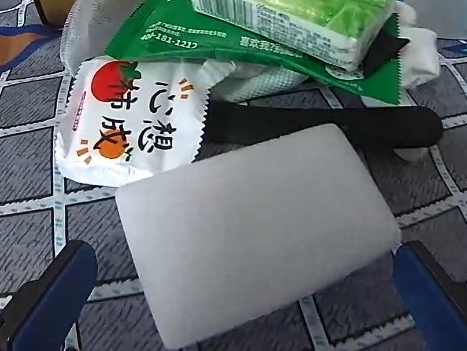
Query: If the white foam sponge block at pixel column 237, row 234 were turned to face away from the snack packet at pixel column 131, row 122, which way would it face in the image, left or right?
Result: right
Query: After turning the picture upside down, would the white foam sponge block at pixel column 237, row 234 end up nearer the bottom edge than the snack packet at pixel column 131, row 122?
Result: no
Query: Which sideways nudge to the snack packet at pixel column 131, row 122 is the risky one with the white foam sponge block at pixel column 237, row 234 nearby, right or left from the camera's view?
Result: right
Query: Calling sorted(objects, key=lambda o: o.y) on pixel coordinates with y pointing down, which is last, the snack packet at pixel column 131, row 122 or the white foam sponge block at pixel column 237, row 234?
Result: the white foam sponge block
